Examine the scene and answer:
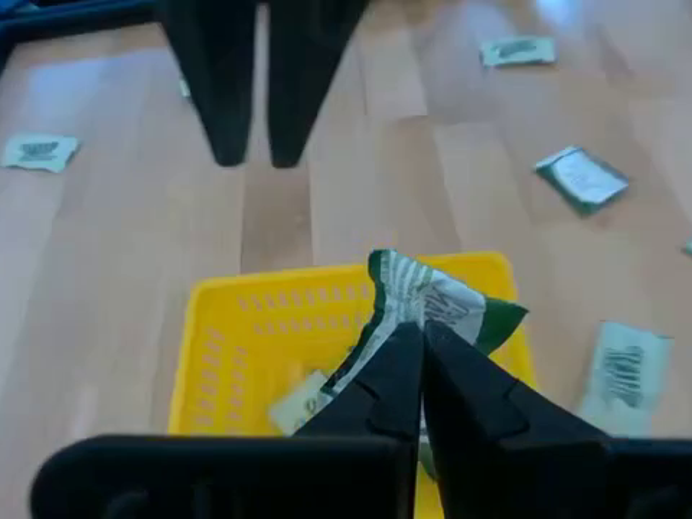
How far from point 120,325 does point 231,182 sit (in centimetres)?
12.5

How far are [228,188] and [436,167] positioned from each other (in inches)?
6.03

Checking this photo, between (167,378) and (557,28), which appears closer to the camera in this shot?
(167,378)

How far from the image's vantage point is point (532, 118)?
0.34 m

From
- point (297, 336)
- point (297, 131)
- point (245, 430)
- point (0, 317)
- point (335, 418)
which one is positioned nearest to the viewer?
point (335, 418)

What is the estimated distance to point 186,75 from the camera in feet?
0.47

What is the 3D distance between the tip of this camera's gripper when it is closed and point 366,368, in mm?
31

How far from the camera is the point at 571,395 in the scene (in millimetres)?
232

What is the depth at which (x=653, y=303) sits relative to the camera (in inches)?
9.78

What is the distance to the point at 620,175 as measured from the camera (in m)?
0.30

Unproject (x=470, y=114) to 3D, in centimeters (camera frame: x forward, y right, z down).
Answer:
(35.1, 9.5, -11.1)

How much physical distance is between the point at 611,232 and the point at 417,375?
0.25m

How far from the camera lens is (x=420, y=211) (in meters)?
0.31

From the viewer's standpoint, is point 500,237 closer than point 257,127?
Yes

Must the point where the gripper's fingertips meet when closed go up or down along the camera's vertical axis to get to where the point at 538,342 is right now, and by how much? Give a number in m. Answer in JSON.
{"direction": "down", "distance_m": 0.026}

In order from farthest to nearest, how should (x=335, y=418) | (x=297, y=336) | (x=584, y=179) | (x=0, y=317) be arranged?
(x=0, y=317) → (x=584, y=179) → (x=297, y=336) → (x=335, y=418)

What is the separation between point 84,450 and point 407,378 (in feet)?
0.16

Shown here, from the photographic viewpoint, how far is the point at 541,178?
0.31 metres

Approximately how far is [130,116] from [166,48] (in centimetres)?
9.5

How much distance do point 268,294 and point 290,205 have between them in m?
0.10

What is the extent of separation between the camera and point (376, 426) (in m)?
0.06

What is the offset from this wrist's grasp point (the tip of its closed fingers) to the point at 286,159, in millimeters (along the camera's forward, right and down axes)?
(36, -36, -51)

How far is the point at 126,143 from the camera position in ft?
1.32

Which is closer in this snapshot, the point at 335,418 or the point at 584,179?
the point at 335,418

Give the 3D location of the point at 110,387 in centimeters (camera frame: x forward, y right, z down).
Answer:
(28.2, -13.8, 7.5)

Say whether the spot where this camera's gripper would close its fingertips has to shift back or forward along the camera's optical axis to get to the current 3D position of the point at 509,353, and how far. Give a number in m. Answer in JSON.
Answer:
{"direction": "forward", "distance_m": 0.092}

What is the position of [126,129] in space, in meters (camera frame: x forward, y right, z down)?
(0.413, -0.187, -0.112)
